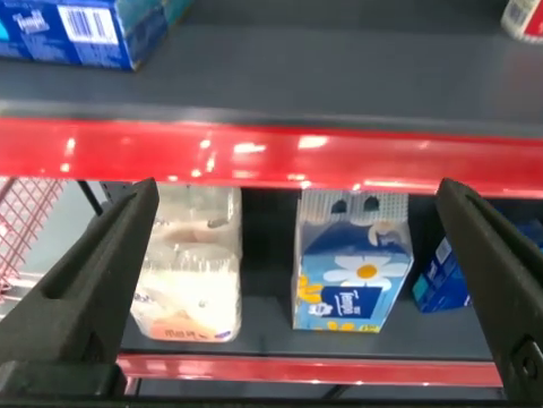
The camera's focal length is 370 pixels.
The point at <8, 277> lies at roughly 20.6 inches from the camera.
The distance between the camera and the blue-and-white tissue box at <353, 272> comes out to 18.1 inches.
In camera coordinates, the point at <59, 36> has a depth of 10.6 inches.
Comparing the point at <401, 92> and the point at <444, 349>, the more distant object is the point at <444, 349>.
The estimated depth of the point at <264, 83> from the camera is 10.8 inches.
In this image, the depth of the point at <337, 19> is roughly 14.1 inches.
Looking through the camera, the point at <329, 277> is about 18.5 inches away.
